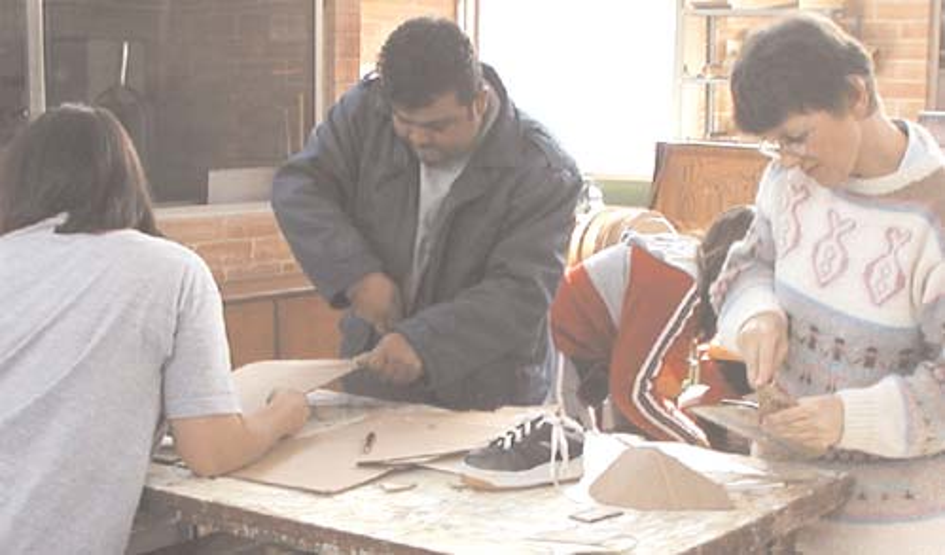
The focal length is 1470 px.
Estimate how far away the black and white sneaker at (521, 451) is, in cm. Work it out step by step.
Edges: (458, 465), (583, 443)
Physical span parallel to the image plane ~ 18.8 cm
Span in pixels = sqrt((583 - 458)**2 + (465 - 443)**2) = 127 px
Distance from the camera = focal length * physical span / span in pixels = 1470 * 18.8 / 127 = 217.6 cm
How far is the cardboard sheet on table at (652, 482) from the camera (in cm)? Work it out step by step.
Edges: (587, 487), (728, 492)
Physical span parallel to the image plane ~ 19.2 cm
Span in pixels = sqrt((728 - 587)**2 + (492 - 487)**2) = 141 px
Distance from the camera = focal length * physical span / span in pixels = 1470 * 19.2 / 141 = 200.2 cm
